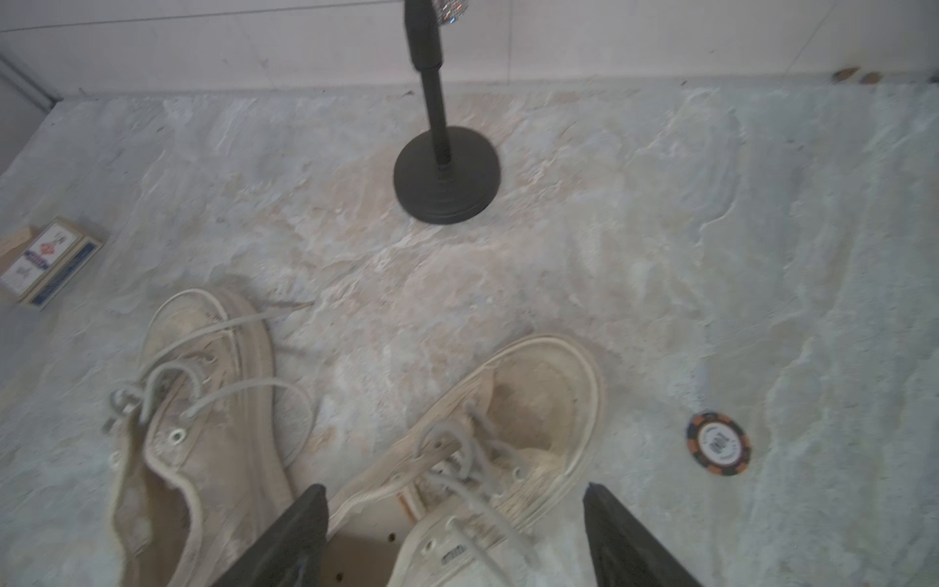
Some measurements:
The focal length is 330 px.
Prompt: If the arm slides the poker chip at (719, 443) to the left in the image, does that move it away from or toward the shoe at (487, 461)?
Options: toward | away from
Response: toward

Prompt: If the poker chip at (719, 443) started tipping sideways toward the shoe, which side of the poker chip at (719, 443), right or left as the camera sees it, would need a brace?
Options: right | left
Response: left

